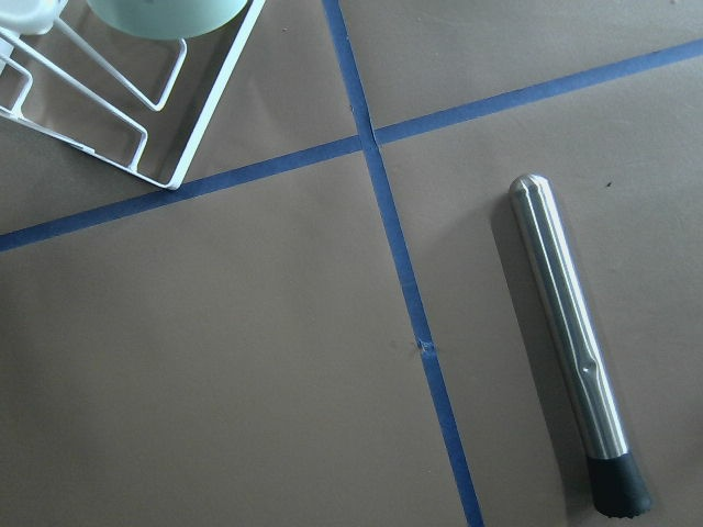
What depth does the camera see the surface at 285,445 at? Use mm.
317 mm

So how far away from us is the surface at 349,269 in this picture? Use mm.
316 mm

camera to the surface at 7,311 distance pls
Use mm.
314 mm

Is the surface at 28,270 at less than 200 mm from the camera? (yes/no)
No

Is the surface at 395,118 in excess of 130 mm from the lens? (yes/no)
Yes

